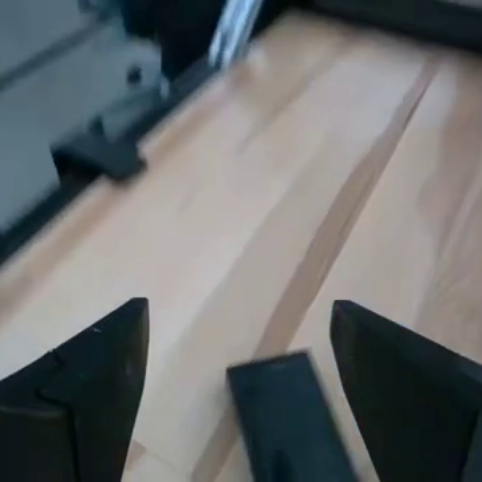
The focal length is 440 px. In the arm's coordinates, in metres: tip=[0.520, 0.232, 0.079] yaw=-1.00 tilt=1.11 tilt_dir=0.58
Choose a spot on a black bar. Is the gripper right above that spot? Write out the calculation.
Black bar: pixel (287, 415)
Where the gripper would land: (228, 431)
Offset right in the image ≈ 0.021 m
Offset up in the image ≈ 0.001 m
Image right, in the arm's axes = (cos(yaw), sin(yaw)) = (cos(-1.00), sin(-1.00)) = (0.540, -0.841)
Image up, in the arm's axes = (-sin(yaw), cos(yaw)) = (0.841, 0.540)
Move = offset right × image right + offset up × image up = 0.021 × (0.540, -0.841) + 0.001 × (0.841, 0.540) = (0.012, -0.017) m
Target = tip + move = (0.520, 0.232) + (0.012, -0.017) = (0.532, 0.215) m
Distance to move = √(0.012² + (-0.017)²) = 0.021 m
Lined up (within 0.02 m)? 0.021 ≥ 0.02, so no
